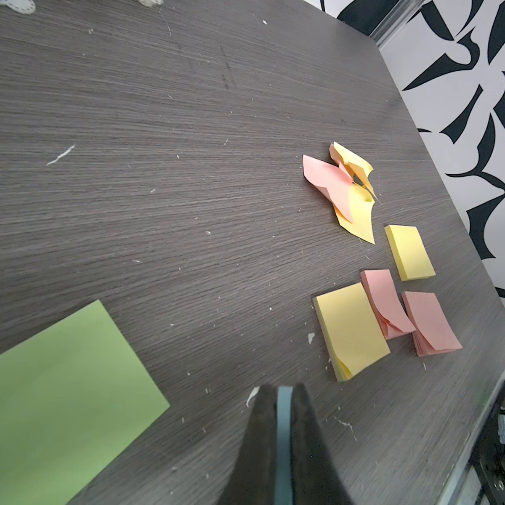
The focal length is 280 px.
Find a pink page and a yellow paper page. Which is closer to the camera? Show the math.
Pink page: pixel (378, 283), depth ≈ 34.3 cm
Yellow paper page: pixel (412, 260), depth ≈ 40.7 cm
Comparison: 34.3 < 40.7
Closer: pink page
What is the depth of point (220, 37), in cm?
34.4
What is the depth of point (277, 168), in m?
0.322
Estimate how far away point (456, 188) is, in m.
0.680
